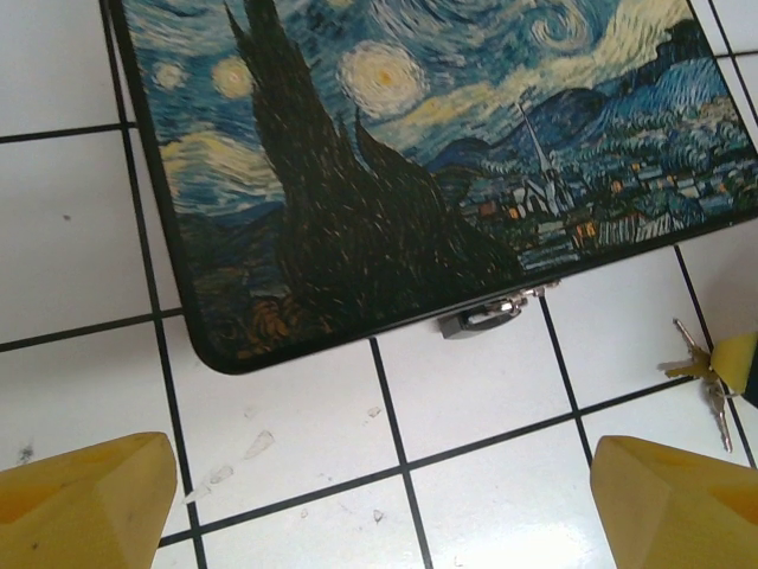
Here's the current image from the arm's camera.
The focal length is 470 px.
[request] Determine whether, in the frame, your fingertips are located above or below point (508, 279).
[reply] below
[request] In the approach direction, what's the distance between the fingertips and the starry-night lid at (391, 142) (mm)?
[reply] 106mm
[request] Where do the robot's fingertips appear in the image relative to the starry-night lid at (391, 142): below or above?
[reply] below
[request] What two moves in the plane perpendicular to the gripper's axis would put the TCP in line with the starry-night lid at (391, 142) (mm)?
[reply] right by 3mm, then up by 44mm
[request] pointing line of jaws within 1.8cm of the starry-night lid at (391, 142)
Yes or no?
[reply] no
